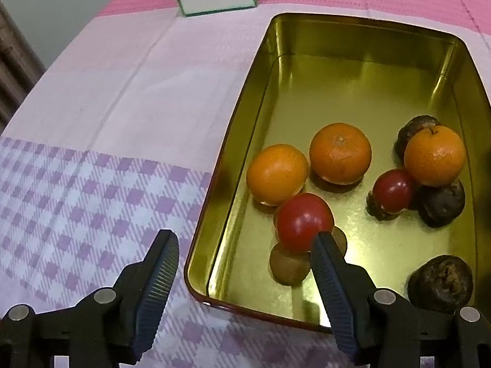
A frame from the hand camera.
Operator: If a spotlight crossed the photo starting at the right edge, would it light the gold tin tray near (x=320, y=70) after or before lighting the centre?
Robot: before
Operator: Which side should I shove the orange near (x=339, y=151) from, right or left, so it slides out of the frame across the closer side edge?
Robot: left
